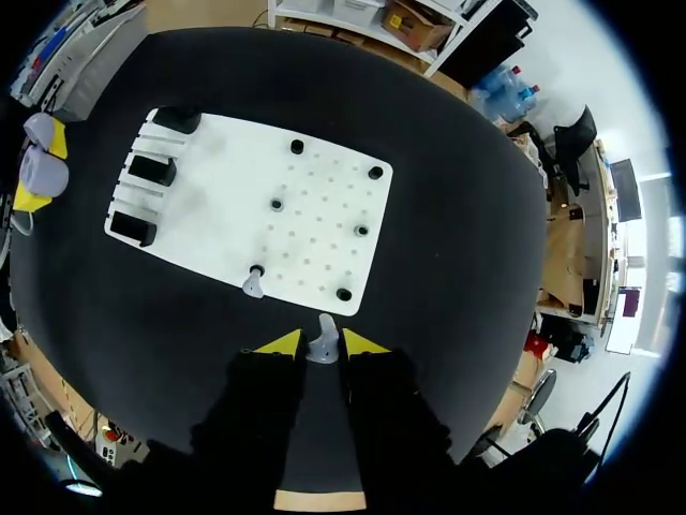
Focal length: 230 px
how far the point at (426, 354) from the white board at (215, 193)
About 282 mm.
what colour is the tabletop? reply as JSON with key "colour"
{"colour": "black"}
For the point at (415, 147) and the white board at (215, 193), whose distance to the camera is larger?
The point at (415, 147).
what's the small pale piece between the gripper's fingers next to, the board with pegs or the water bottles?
It's next to the board with pegs.
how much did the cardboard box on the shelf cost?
can't tell from the photo
